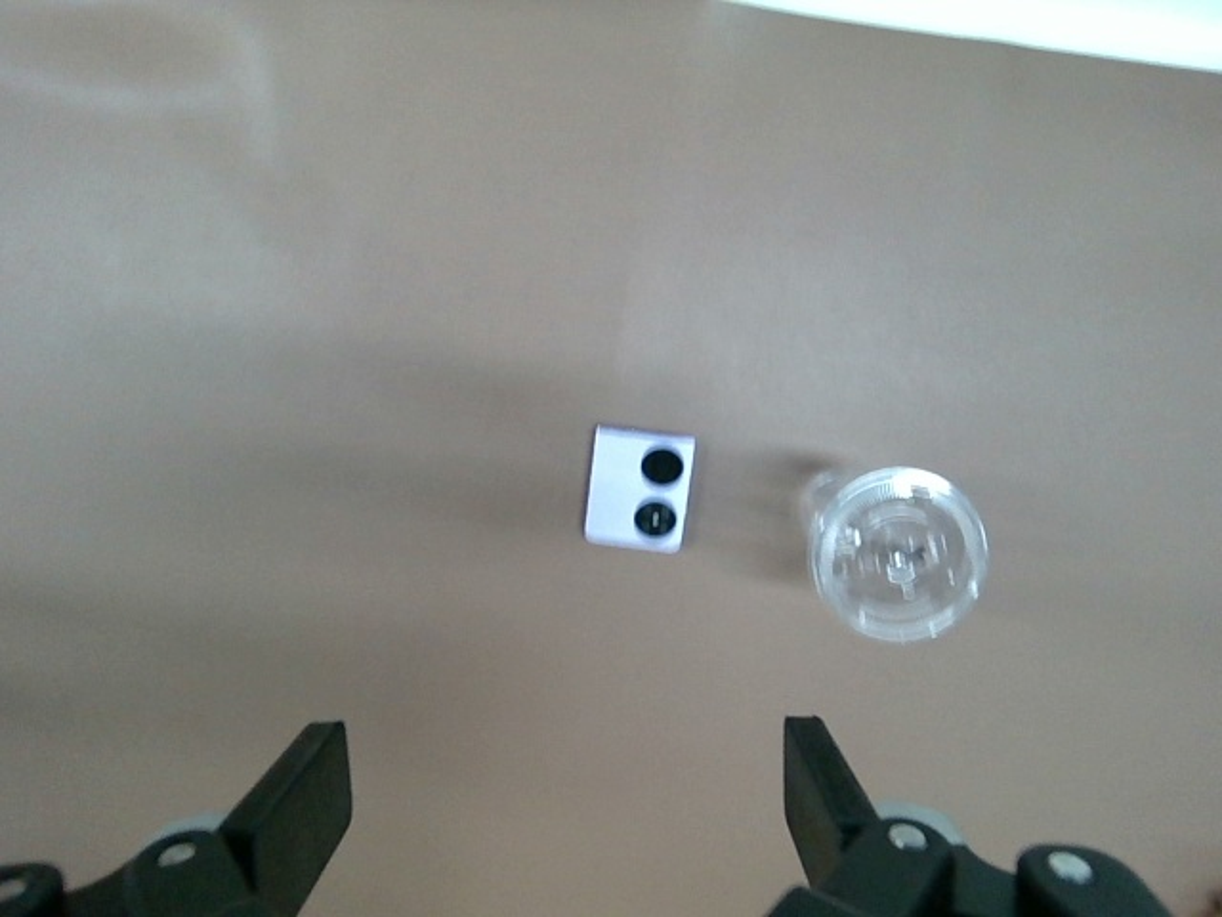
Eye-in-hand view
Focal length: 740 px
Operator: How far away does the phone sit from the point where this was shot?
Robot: 56.3 cm.
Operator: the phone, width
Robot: 7.5 cm.
